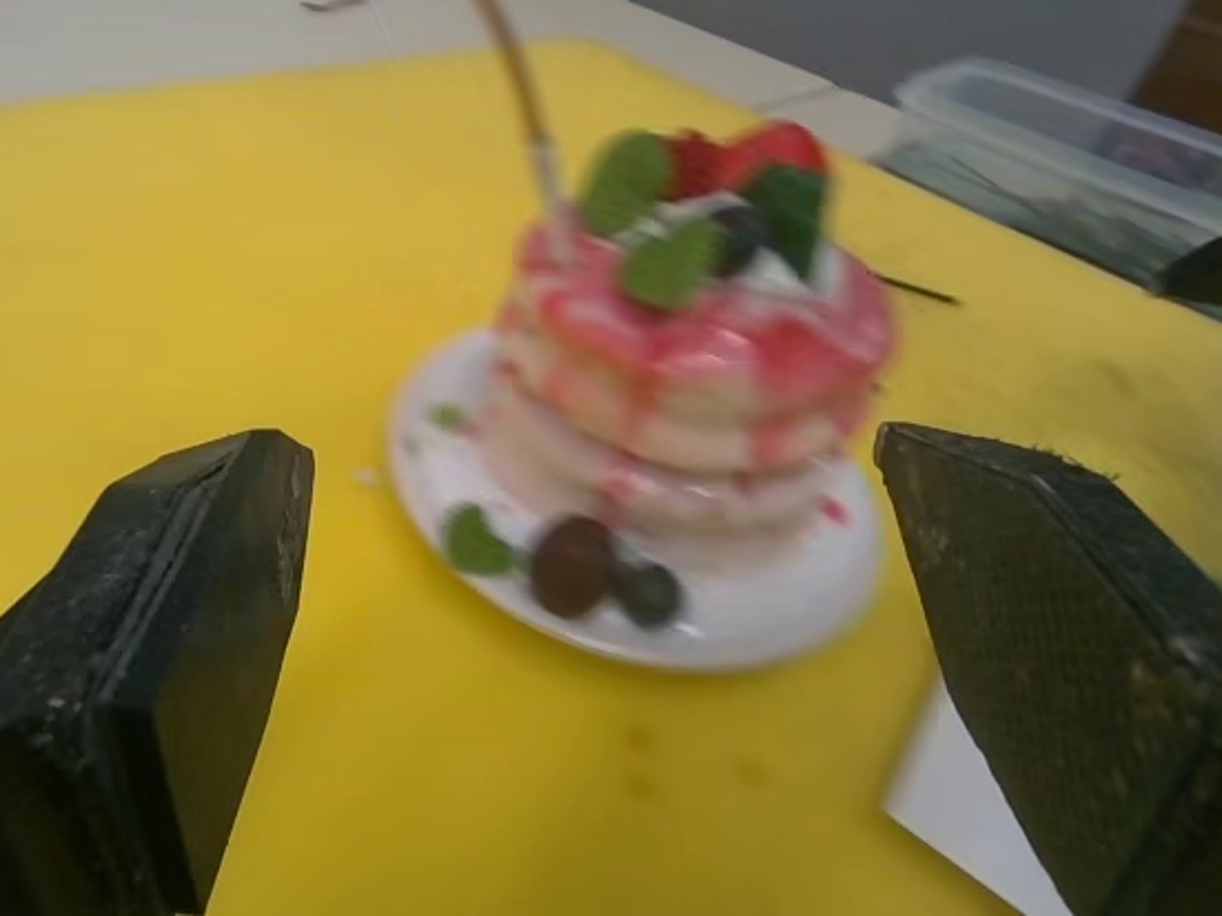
camera depth of the cake @ (693, 340) (centimetres) = 15.8
breadth of the cake @ (693, 340) (centimetres) = 7.5
